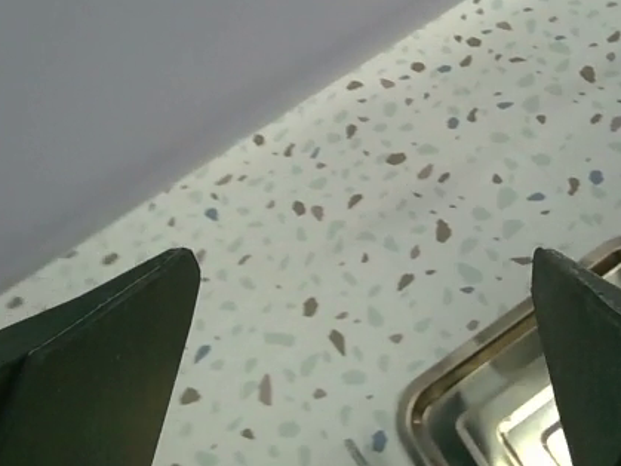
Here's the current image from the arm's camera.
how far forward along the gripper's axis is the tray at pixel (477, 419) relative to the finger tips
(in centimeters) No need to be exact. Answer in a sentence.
The forward distance from the fingertips along the gripper's axis to the tray at pixel (477, 419) is 7 cm.

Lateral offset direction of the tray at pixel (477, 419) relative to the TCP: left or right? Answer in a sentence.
To reach the tray at pixel (477, 419), the hand has to go right.

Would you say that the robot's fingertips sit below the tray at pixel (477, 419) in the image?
No.

